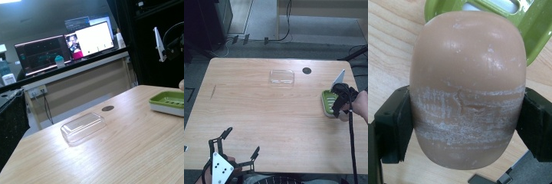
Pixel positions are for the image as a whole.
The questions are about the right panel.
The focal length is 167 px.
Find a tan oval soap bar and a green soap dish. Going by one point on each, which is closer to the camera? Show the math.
Tan oval soap bar: pixel (468, 87), depth ≈ 7.0 cm
Green soap dish: pixel (545, 26), depth ≈ 12.1 cm
Comparison: 7.0 < 12.1
Closer: tan oval soap bar
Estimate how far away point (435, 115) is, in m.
0.078
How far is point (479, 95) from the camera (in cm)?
7.1
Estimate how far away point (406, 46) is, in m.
0.159
